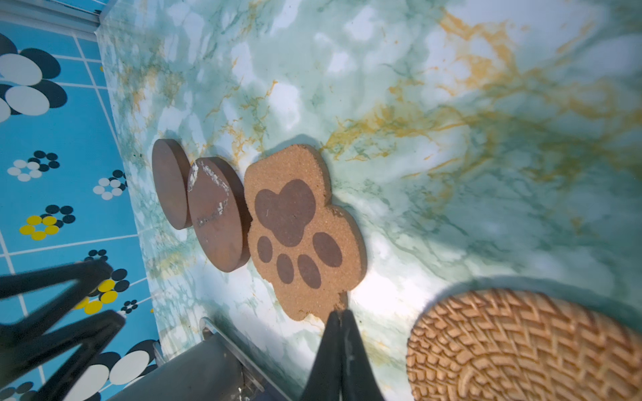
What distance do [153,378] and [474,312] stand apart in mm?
321

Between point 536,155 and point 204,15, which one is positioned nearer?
point 536,155

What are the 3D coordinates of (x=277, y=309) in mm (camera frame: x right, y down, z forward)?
(-56, 98, 203)

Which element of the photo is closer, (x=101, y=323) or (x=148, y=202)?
(x=101, y=323)

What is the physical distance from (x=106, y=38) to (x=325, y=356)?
1.851ft

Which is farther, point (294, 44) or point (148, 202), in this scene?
point (148, 202)

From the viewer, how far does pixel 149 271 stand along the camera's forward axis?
1.627 feet

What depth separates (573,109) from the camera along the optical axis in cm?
7.2

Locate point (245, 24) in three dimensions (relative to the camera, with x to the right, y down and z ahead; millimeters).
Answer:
(-67, -114, 160)

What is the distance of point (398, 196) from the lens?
0.370 ft

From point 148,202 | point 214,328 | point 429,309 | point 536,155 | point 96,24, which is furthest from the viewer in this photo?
point 96,24

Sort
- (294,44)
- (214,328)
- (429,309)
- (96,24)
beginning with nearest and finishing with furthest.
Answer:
(429,309) → (294,44) → (214,328) → (96,24)

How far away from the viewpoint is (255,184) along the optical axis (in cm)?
17.7

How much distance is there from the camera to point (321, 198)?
13.7cm

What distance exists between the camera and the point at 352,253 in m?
0.13

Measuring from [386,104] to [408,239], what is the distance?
0.208 ft

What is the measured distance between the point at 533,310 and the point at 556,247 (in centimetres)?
2.4

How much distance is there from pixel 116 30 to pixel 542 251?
539 millimetres

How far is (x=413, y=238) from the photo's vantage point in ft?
0.37

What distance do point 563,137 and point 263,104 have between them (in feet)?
0.54

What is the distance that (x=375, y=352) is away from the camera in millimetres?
142

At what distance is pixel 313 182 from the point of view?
139 millimetres

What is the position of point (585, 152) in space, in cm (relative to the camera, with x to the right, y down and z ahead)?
(8.0, -1.3, 7.2)
